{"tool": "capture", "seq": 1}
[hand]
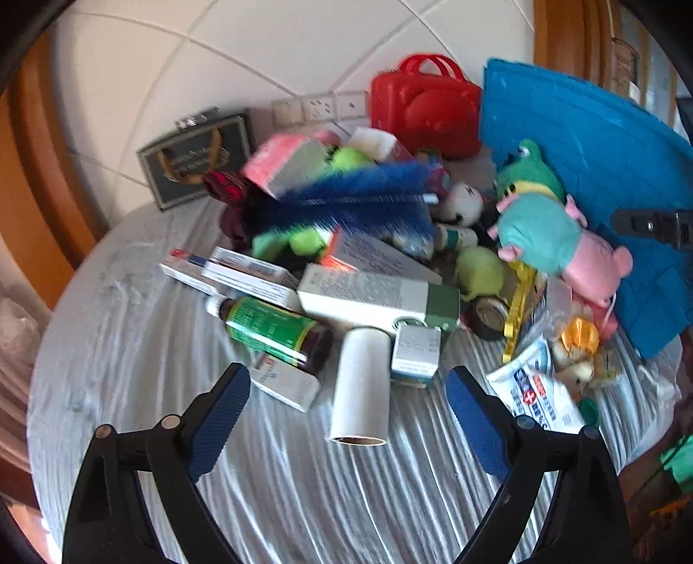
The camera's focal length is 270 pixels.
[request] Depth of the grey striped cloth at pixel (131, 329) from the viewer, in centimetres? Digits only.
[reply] 30.6
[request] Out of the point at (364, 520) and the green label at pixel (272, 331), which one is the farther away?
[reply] green label at pixel (272, 331)
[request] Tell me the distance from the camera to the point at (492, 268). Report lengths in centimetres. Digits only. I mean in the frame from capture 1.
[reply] 28.5
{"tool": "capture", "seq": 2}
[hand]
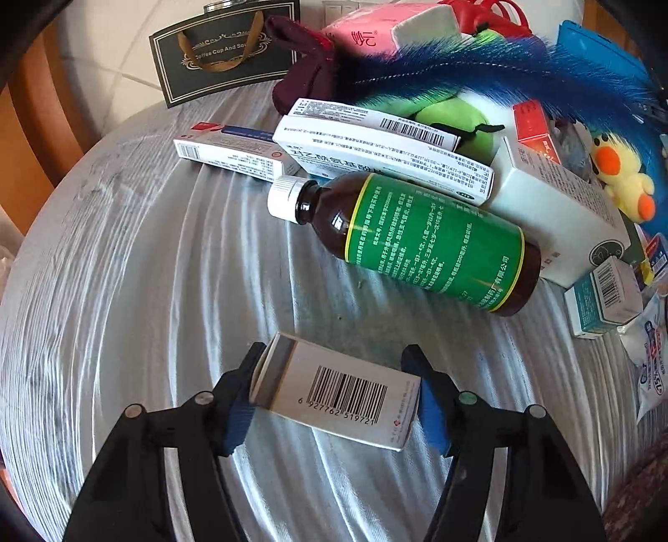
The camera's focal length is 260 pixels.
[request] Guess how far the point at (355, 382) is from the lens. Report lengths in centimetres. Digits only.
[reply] 9.1
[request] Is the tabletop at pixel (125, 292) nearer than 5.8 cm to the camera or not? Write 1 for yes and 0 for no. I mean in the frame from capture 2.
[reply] 0
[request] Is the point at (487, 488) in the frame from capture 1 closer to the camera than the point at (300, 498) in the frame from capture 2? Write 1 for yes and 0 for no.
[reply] 0
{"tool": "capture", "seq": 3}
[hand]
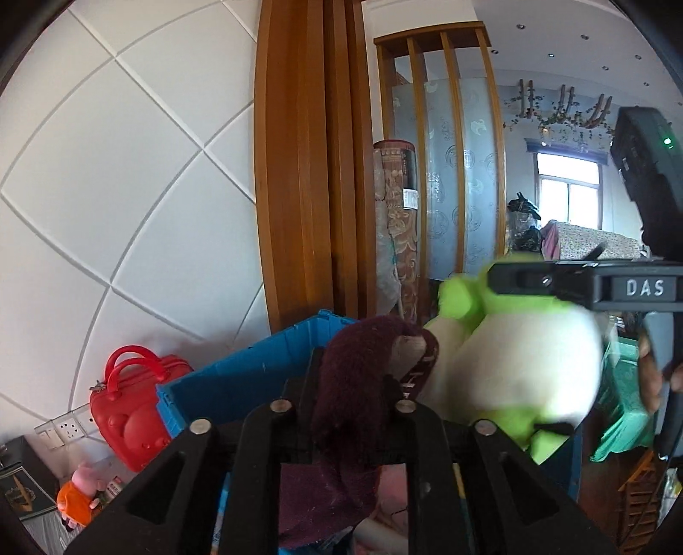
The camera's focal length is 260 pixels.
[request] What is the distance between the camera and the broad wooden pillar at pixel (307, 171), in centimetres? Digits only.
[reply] 61.2
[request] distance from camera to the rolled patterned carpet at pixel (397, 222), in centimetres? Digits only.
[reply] 109.4
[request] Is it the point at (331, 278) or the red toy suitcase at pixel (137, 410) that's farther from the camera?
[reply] point at (331, 278)
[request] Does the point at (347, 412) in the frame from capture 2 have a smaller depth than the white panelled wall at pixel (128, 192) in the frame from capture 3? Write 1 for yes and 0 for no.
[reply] 1
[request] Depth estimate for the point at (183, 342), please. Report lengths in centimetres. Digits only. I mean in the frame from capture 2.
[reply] 12.1
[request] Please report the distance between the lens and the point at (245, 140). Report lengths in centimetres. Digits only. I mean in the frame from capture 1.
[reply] 50.7
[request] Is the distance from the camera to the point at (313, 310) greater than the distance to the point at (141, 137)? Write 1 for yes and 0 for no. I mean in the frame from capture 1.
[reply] 0
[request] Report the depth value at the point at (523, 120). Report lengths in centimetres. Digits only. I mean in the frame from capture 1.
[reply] 34.3
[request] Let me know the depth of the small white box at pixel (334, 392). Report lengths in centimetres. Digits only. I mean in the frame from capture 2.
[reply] 8.9
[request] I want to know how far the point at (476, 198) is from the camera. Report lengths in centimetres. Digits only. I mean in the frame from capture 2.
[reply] 10.8
